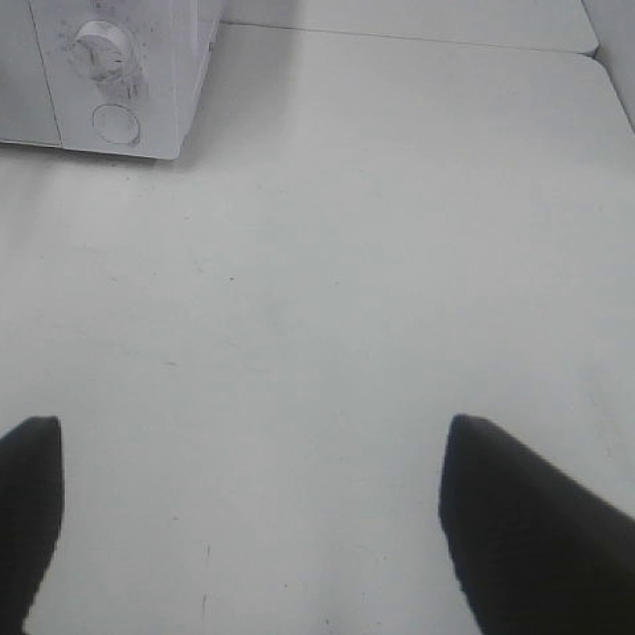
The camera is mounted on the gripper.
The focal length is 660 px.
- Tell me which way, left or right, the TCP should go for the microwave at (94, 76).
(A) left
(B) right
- (A)
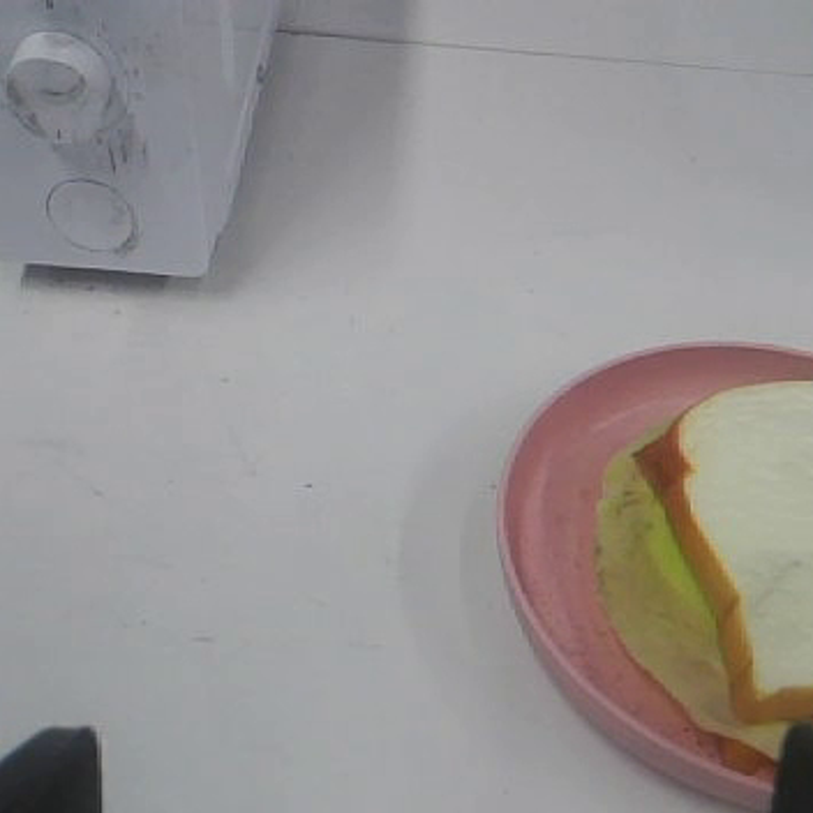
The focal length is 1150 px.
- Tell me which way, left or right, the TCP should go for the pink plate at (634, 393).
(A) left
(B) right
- (B)
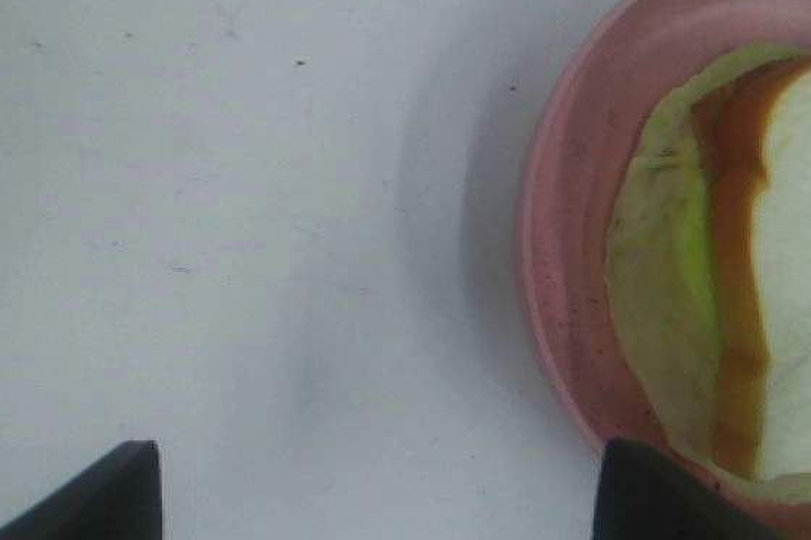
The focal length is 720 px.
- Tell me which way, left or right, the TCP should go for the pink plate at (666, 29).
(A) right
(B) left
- (A)
